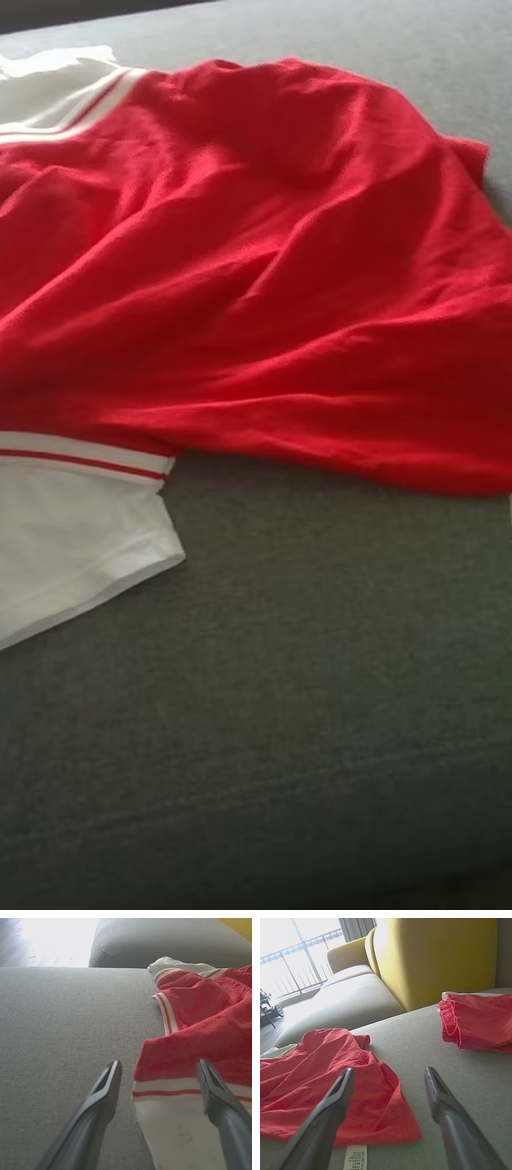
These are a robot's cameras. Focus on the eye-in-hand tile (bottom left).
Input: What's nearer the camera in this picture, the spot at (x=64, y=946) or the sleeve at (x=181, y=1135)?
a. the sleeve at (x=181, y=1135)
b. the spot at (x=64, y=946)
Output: a
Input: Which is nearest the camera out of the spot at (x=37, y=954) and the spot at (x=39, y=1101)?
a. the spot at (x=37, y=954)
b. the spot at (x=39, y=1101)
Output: b
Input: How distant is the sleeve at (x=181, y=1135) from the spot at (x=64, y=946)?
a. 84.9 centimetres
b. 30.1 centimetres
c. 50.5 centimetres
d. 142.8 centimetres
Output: d
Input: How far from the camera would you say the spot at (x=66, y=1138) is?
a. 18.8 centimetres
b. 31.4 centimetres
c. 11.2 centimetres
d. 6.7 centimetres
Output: d
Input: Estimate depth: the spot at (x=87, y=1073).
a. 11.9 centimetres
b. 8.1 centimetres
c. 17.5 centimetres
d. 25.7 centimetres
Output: c
